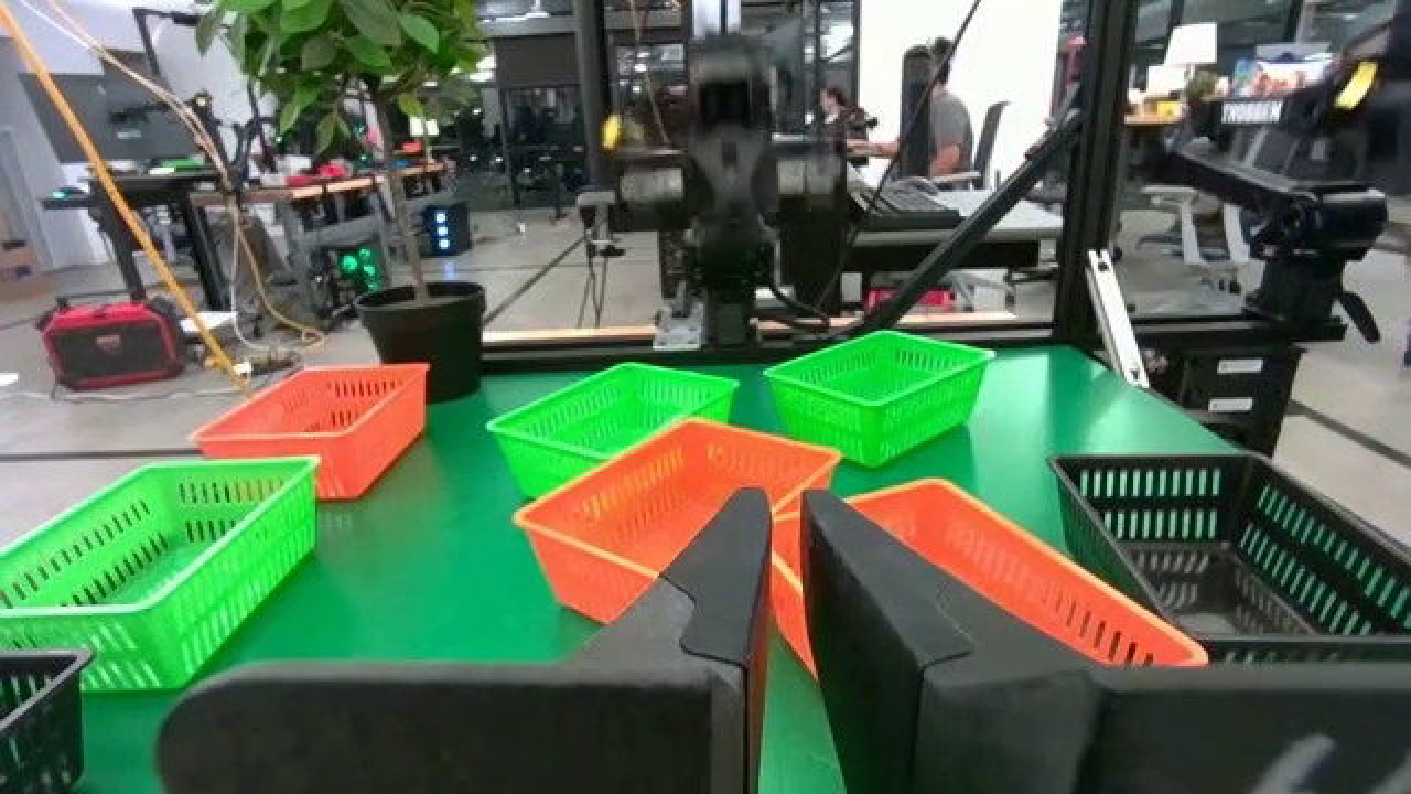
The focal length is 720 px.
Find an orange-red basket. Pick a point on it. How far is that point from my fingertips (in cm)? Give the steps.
Where the fingertips would meet: pixel (777, 528), depth ≈ 11.0 cm
Orange-red basket: pixel (609, 528), depth ≈ 42.9 cm
Forward = object depth − fingertip depth = 42.9 − 11.0 = 31.9 cm
Right of the fingertips ≈ -7.1 cm
Down from the fingertips ≈ 5.6 cm
Total distance = √(forward² + right² + down²) = √(31.9² + (-7.1)² + 5.6²) = 33.2 cm
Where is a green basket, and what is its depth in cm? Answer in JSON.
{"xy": [139, 576], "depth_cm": 42.3}
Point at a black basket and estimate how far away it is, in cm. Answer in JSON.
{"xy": [1266, 572], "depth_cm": 37.1}
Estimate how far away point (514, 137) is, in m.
4.30
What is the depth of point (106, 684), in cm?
33.8
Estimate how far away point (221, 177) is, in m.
3.62
